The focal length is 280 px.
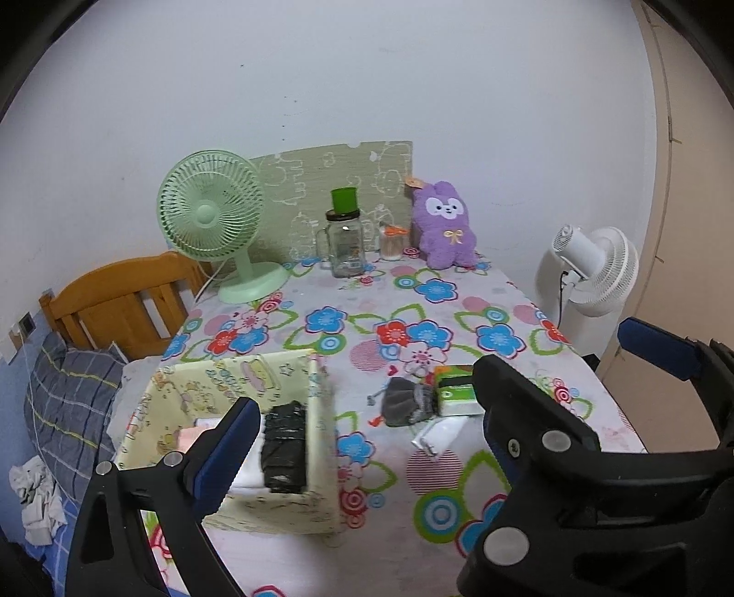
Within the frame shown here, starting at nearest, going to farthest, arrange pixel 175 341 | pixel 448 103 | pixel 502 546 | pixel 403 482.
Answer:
pixel 502 546 < pixel 403 482 < pixel 175 341 < pixel 448 103

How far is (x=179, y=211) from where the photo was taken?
38.6 cm

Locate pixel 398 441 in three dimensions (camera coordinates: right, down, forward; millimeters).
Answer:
(31, 130, 285)

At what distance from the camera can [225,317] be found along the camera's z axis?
0.52 m

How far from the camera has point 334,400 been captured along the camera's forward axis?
339mm

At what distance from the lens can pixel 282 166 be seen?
574mm

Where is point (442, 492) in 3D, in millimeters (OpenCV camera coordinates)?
(69, 165, 230)

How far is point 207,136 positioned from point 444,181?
606 mm

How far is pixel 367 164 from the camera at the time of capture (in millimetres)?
599

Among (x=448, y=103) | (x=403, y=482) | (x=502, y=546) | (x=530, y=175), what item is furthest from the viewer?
(x=530, y=175)

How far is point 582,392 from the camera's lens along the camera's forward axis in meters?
0.30

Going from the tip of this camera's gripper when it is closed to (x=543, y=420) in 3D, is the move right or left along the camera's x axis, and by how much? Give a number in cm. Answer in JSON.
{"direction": "right", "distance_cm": 4.6}

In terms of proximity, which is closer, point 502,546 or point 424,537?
point 502,546

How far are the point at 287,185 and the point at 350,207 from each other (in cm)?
20.1

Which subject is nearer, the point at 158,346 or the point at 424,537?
the point at 424,537

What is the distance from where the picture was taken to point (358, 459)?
0.885ft

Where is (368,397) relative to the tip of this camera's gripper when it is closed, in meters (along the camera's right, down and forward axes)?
(-0.002, 0.057, 0.203)

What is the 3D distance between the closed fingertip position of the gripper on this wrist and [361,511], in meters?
0.17

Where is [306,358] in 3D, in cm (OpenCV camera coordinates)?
(-6.2, 3.7, 27.0)

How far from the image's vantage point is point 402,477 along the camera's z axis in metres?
0.25

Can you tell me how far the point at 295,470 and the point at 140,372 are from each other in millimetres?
577

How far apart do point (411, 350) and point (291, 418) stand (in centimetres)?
20.7

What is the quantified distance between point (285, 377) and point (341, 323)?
0.671 ft

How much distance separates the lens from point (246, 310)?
1.737ft

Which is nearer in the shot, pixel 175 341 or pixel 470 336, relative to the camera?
pixel 470 336

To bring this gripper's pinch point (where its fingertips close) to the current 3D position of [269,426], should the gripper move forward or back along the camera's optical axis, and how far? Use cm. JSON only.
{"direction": "forward", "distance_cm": 11.2}

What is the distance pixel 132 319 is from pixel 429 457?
95.9 centimetres
